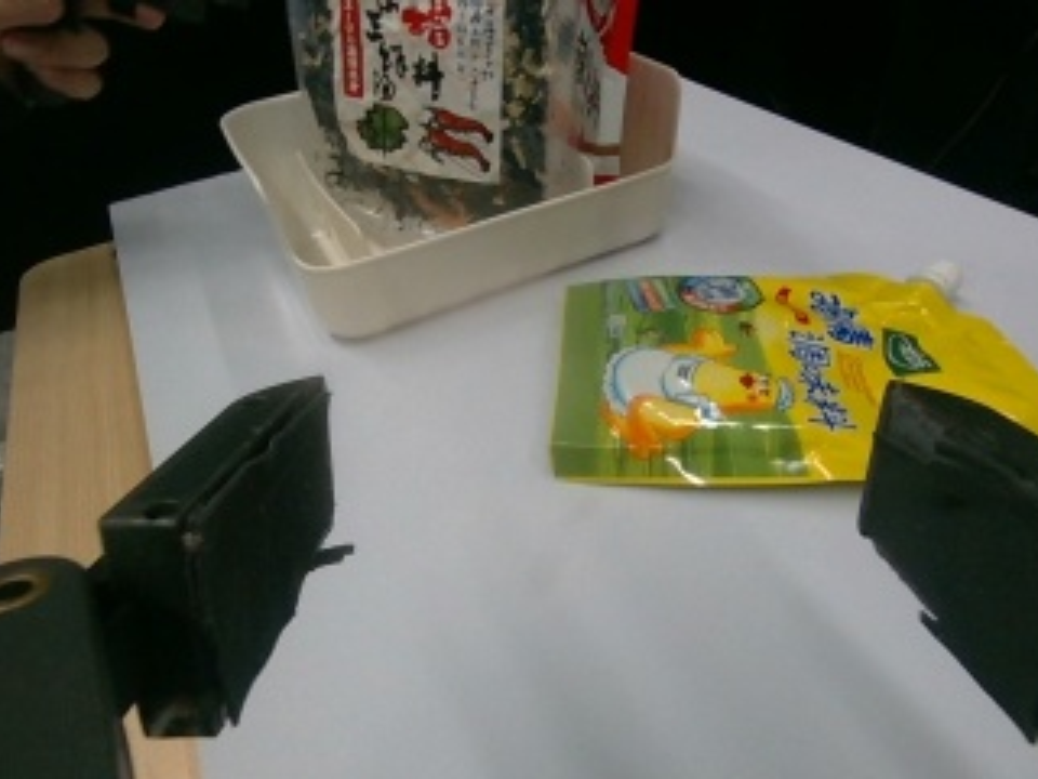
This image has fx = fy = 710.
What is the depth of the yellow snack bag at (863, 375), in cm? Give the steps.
True span ~ 20.1 cm
Edge pixels: (560, 386), (1036, 370)
Span in pixels = sqrt((1036 - 560)**2 + (386 - 370)**2) = 476 px
Depth = focal length * true span / span in pixels = 710 * 20.1 / 476 = 30.0 cm
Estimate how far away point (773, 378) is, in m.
0.296
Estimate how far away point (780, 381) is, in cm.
29.4
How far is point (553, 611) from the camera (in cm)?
24.5
